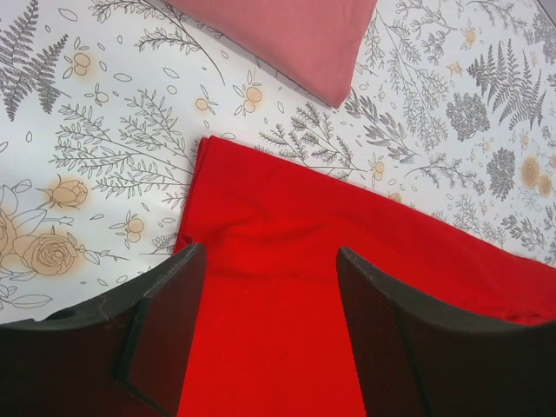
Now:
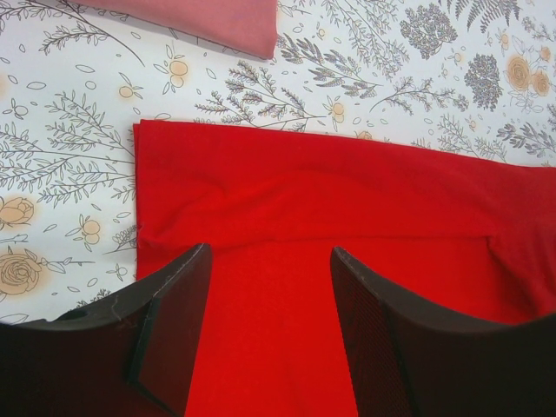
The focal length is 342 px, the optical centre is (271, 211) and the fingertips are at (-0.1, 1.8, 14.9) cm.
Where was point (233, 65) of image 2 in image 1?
[301, 104]
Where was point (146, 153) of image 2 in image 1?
[207, 168]
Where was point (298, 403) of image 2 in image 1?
out of view
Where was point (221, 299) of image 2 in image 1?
[235, 322]
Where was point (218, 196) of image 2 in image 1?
[259, 224]
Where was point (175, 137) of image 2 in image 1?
[237, 159]
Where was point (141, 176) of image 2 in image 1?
[196, 188]
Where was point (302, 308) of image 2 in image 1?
[306, 345]
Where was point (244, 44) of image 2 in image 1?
[319, 90]
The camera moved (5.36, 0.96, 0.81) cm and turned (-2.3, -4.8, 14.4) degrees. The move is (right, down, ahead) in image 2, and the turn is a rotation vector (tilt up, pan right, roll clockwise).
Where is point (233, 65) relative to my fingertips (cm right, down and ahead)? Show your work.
Same point in image 1: (301, 104)
Lens distortion: small
With the camera's turn undone = (301, 104) rotated by (2.3, 4.8, -14.4) degrees = (300, 80)
Shift in x = 300 − 233 = 67 px
Pixels from centre = 300 − 271 = 29 px
Depth = (focal length × move right − pixels from centre × move ahead) / shift = (342 × 5.36 − 29 × 0.81) / 67 = (1833.12 − 23.49) / 67 = 1809.63 / 67 = 27.0 cm
Right of the camera = (x − centre x) × depth / focal length = (233 − 271) × 27.0 / 342 = -3.0 cm
Down from the camera = (y − centre y) × depth / focal length = (65 − 211) × 27.0 / 342 = -11.5 cm
Offset = (right, down, depth) − fingertips = (-3.0, -11.5, 27.0) − (-0.1, 1.8, 14.9) = (-2.9, -13.3, 12.1) cm
Would closing now pinch that exact spot? no
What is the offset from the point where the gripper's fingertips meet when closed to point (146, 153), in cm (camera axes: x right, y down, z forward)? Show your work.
Same point in image 1: (207, 168)
Lens distortion: small
With the camera's turn undone = (207, 168) rotated by (2.3, 4.8, -14.4) degrees = (225, 168)
Shift in x = 225 − 146 = 79 px
Pixels from centre = 225 − 271 = -46 px
Depth = (focal length × move right − pixels from centre × move ahead) / shift = (342 × 5.36 − (-46) × 0.81) / 79 = (1833.12 − (-37.26)) / 79 = 1870.38 / 79 = 23.7 cm
Right of the camera = (x − centre x) × depth / focal length = (146 − 271) × 23.7 / 342 = -8.7 cm
Down from the camera = (y − centre y) × depth / focal length = (153 − 211) × 23.7 / 342 = -4.0 cm
Offset = (right, down, depth) − fingertips = (-8.7, -4.0, 23.7) − (-0.1, 1.8, 14.9) = (-8.6, -5.8, 8.8) cm
Would closing now pinch that exact spot? no
